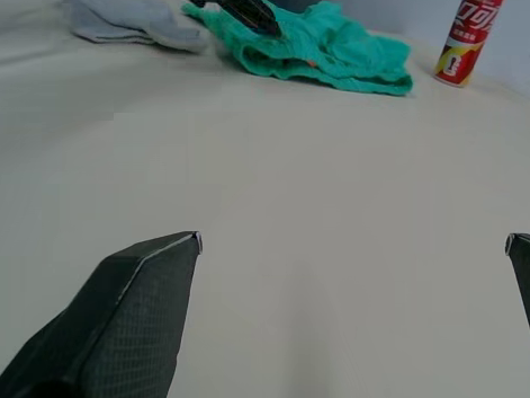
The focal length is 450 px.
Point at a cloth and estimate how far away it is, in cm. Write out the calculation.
Location: (106, 12)
Edge pixels: (64, 2), (207, 42)
Apparent size = √((207 - 64)² + (42 - 2)²) = 148 px
Actual size ≈ 15.7 cm
Distance from the camera = focal length × actual size / apparent size = 450 × 15.7 / 148 = 47.7 cm
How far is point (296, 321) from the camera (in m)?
0.183
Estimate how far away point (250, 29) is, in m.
0.447
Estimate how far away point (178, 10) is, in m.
0.600
